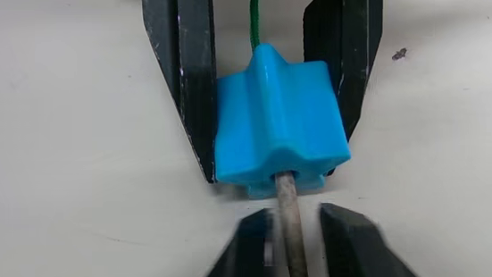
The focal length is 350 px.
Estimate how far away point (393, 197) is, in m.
0.112
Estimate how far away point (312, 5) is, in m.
0.110
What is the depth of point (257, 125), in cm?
8.9
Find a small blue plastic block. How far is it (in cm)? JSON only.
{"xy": [279, 123], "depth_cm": 8.4}
